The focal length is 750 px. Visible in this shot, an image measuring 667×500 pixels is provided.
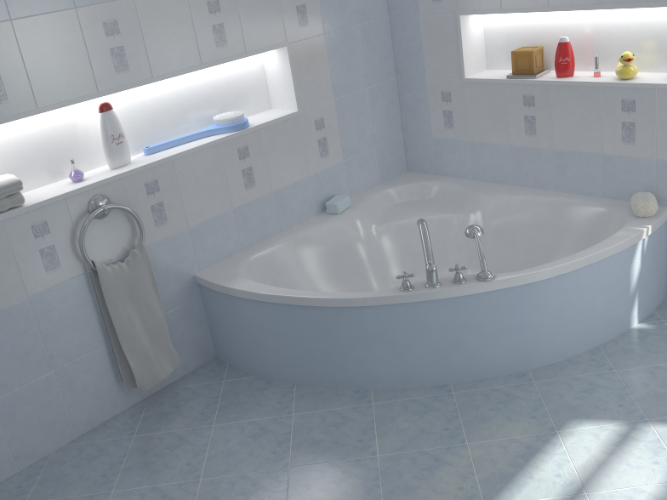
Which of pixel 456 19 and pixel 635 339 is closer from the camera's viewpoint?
pixel 635 339

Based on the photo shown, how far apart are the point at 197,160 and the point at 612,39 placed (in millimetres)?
1988

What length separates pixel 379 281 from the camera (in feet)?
12.8

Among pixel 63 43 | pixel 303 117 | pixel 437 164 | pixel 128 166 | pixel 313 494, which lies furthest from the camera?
pixel 437 164

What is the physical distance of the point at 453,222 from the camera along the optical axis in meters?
3.92

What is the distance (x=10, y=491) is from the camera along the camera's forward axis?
9.66ft

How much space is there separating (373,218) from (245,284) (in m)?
0.98

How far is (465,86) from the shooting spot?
3908mm

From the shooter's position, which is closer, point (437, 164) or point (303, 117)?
point (303, 117)

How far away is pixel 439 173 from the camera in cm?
426

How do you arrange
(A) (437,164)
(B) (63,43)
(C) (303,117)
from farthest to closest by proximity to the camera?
(A) (437,164), (C) (303,117), (B) (63,43)

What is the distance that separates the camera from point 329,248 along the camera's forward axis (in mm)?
3822

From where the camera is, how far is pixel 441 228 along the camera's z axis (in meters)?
3.94

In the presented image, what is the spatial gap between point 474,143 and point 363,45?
785 millimetres

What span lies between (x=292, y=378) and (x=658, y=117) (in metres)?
1.97

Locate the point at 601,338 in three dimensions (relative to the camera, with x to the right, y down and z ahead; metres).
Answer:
(1.16, 0.38, 3.24)

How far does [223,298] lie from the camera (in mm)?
3376

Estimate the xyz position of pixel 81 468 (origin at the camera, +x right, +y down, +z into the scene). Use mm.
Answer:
(-993, 859, 3009)

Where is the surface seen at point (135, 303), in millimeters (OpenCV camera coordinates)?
(-835, 224, 3214)

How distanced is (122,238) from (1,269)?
0.50 metres

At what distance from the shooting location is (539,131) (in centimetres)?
370

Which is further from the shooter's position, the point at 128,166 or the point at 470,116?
the point at 470,116

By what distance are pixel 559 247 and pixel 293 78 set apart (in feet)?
5.07
